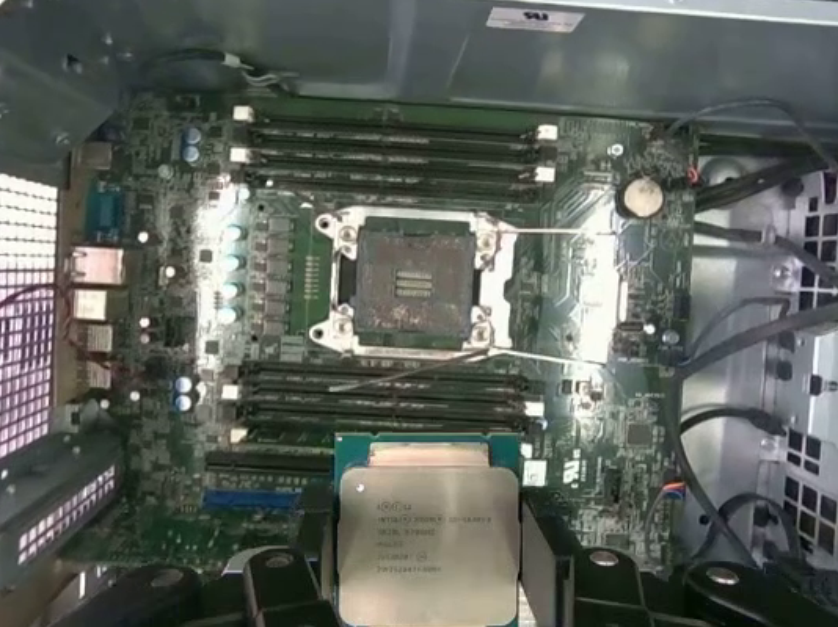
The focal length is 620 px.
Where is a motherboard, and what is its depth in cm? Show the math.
Position in the image: (346, 267)
Endpoints: (83, 329), (681, 342)
Apparent span = √((681 - 83)² + (342 - 329)²) = 598 px
Actual span ≈ 30.2 cm
Depth = focal length × actual span / apparent span = 620 × 30.2 / 598 = 31.3 cm
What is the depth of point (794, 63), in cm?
21.8
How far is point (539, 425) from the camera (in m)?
0.30
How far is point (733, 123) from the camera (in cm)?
31.8
